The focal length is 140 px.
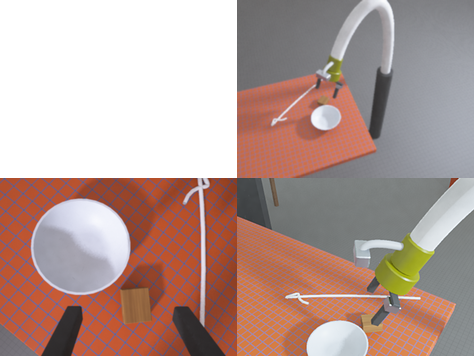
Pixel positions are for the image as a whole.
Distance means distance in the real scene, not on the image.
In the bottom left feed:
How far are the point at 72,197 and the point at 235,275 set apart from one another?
0.297 m

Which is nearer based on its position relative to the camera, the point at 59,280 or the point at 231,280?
the point at 59,280

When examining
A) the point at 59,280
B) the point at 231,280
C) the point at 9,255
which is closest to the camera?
the point at 59,280

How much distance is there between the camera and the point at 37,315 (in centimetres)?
20.9

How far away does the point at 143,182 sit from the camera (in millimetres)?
244

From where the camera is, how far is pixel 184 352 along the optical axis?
0.720ft

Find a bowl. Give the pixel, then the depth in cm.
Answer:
(80,246), 22.0 cm

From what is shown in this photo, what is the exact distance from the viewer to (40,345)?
205 millimetres

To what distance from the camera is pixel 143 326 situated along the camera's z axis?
8.61 inches

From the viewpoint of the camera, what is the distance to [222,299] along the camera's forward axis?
0.764ft

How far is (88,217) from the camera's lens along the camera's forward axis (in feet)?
0.710

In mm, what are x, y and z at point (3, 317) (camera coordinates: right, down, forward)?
(-169, 75, 205)

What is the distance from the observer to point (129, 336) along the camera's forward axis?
216 millimetres

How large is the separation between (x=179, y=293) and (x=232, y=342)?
11.4 centimetres

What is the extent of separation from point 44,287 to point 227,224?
0.320 metres

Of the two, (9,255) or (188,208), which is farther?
(188,208)

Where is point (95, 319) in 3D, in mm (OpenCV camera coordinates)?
(-35, 79, 215)

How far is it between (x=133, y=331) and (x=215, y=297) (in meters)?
0.145

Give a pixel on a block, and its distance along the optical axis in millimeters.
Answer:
(135, 305), 198 millimeters
